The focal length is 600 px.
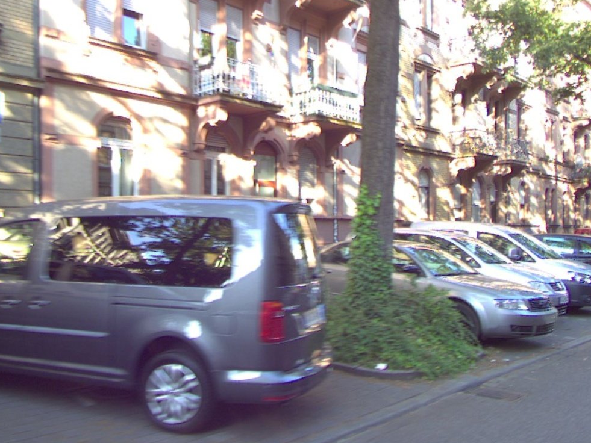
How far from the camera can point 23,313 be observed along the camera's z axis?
4.94 m

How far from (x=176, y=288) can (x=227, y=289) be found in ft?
1.43

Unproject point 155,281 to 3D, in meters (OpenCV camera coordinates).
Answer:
(-1.11, 0.46, 4.64)

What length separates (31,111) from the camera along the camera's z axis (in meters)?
11.3

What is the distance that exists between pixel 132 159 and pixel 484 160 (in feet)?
58.8

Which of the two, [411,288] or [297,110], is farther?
[297,110]

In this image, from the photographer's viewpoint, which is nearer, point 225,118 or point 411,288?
point 411,288

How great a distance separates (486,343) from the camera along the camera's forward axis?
29.4 ft

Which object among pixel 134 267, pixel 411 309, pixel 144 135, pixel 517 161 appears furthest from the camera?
pixel 517 161

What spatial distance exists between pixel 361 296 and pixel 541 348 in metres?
2.83

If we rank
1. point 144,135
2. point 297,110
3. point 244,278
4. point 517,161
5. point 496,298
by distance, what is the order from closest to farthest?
point 244,278
point 496,298
point 144,135
point 297,110
point 517,161

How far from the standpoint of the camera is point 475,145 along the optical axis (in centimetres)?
2691

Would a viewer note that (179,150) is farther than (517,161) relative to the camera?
No

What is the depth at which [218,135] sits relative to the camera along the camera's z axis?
15840mm

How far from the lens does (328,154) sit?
19228mm

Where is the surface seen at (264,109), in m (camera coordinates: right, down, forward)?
(-0.84, -2.82, 15.83)

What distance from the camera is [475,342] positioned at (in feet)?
29.1

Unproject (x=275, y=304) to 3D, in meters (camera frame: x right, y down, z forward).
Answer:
(-0.15, 0.59, 4.39)

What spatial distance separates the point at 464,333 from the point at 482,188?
22046 mm

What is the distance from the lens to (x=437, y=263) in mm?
9513

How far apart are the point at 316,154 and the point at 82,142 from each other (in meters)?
8.76

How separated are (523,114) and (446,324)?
27.2 metres

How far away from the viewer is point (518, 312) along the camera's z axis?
8486 millimetres
